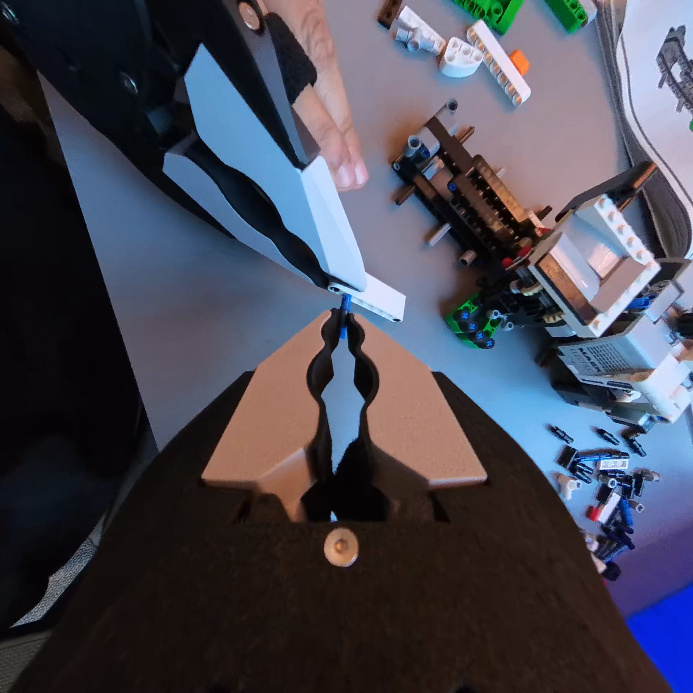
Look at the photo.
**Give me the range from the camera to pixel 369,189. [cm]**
Maybe 18.3 centimetres.

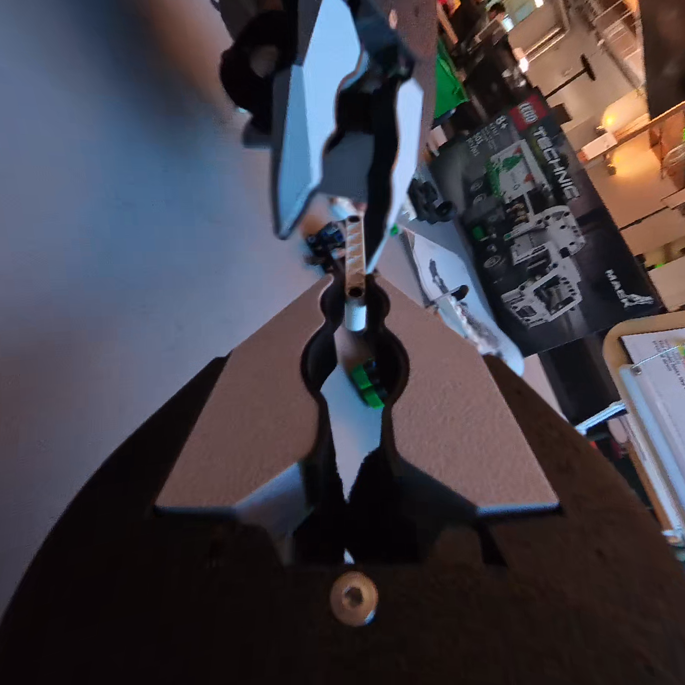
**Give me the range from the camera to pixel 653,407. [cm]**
Maybe 44.1 centimetres.

